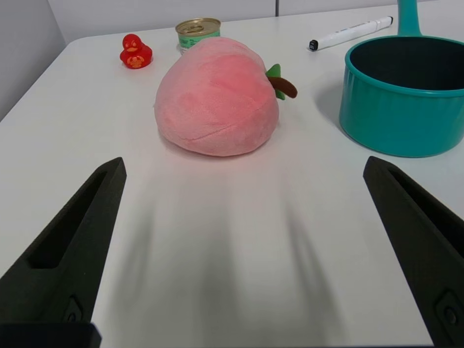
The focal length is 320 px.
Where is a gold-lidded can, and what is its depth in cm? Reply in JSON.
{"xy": [197, 28], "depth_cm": 45.0}
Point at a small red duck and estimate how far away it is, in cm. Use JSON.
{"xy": [136, 55], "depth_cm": 43.6}
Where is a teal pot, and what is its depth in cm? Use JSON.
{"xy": [420, 78], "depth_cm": 30.3}
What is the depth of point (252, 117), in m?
0.242
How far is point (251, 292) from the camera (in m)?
0.186
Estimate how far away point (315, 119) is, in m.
0.316
